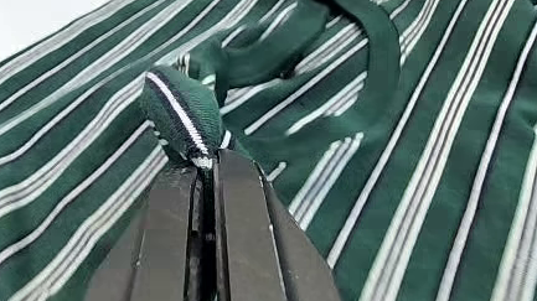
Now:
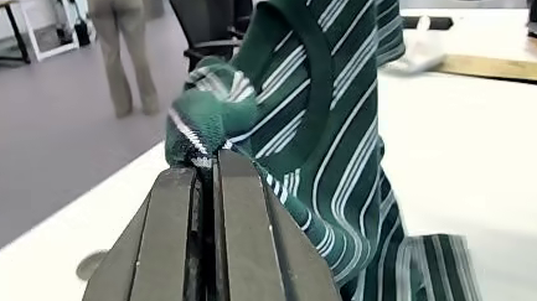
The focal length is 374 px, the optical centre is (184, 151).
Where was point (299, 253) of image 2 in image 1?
on the gripper
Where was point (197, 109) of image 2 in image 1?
moved
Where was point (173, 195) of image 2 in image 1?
on the gripper
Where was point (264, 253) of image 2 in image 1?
on the gripper
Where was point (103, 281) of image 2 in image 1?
on the gripper
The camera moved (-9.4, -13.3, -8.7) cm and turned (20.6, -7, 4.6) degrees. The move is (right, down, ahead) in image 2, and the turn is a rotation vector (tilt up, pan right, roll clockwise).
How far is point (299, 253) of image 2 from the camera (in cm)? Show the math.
In image 1: it moves with the camera, so can't triangulate
Depth by eye ≈ 6.4 cm
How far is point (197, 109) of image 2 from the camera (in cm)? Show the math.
In image 1: it moved, so can't triangulate
Depth by eye ≈ 10.0 cm
